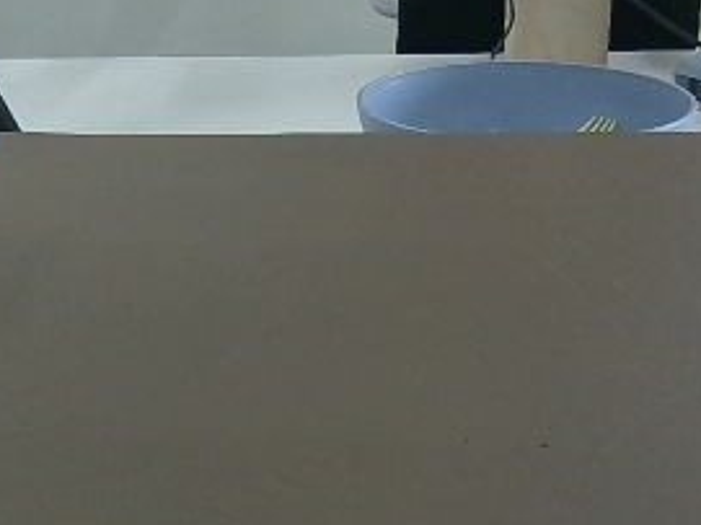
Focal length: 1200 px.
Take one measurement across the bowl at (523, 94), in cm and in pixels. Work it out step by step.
Actual span ≈ 19.7 cm
Edge pixels: (358, 96), (691, 96)
Apparent span = 691 - 358 = 333 px
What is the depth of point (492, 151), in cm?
59.2
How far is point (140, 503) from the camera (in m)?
0.312
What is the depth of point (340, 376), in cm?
37.5
